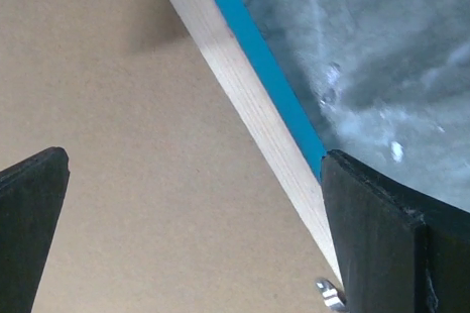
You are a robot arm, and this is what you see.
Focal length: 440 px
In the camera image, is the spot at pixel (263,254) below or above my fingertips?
below
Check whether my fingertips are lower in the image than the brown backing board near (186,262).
no
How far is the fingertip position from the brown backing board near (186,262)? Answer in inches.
3.9 in
